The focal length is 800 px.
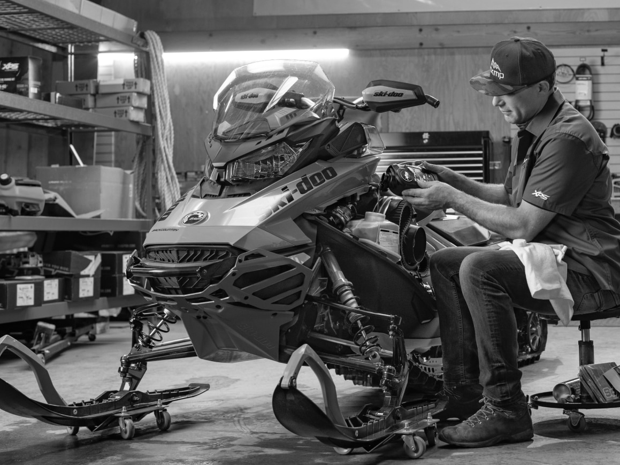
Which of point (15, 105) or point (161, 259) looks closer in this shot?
point (161, 259)

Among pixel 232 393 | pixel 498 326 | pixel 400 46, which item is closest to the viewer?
pixel 498 326

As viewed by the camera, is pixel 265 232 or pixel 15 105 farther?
pixel 15 105

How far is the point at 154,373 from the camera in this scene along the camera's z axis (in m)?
4.24

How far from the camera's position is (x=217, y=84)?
791 cm

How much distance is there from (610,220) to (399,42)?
203 inches

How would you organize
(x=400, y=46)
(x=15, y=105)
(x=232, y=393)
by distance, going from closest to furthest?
1. (x=232, y=393)
2. (x=15, y=105)
3. (x=400, y=46)

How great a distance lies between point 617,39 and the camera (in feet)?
23.4

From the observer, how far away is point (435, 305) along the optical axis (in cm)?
293

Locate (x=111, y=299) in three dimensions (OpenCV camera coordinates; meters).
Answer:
(-1.39, 0.47, 5.65)

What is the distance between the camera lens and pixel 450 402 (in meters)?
2.67

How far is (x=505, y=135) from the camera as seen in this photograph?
7.29 metres

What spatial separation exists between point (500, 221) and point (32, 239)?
12.9ft

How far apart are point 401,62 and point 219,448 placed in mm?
5607

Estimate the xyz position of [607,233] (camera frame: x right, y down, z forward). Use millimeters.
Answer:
(980, 4, 2575)

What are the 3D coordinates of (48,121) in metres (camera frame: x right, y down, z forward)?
(-1.93, -0.82, 6.00)

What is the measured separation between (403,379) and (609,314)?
2.42 feet

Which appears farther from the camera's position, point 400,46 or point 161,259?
point 400,46

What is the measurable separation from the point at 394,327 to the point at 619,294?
30.0 inches

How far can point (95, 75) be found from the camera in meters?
7.59

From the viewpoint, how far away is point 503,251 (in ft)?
8.15

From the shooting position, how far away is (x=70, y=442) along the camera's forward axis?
275cm

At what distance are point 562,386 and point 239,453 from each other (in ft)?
3.76
